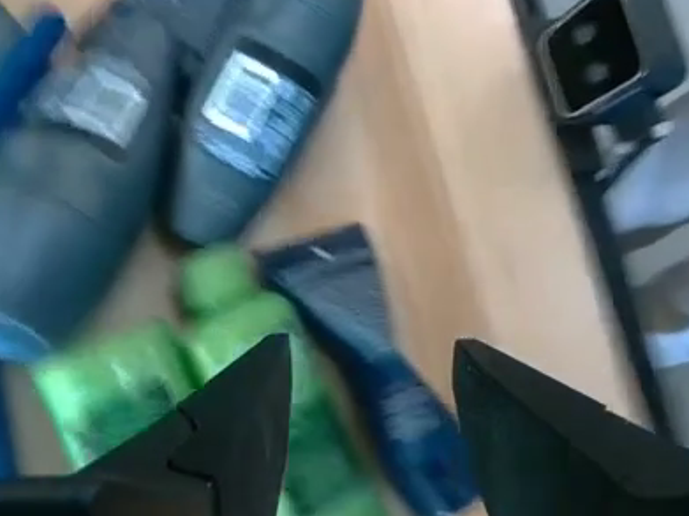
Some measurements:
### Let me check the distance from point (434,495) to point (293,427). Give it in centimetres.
about 4.4 centimetres

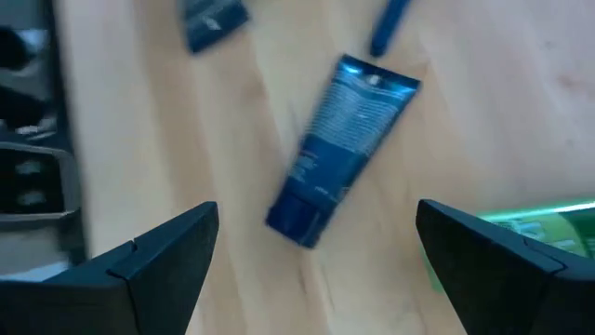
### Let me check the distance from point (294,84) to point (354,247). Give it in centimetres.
about 9.7 centimetres

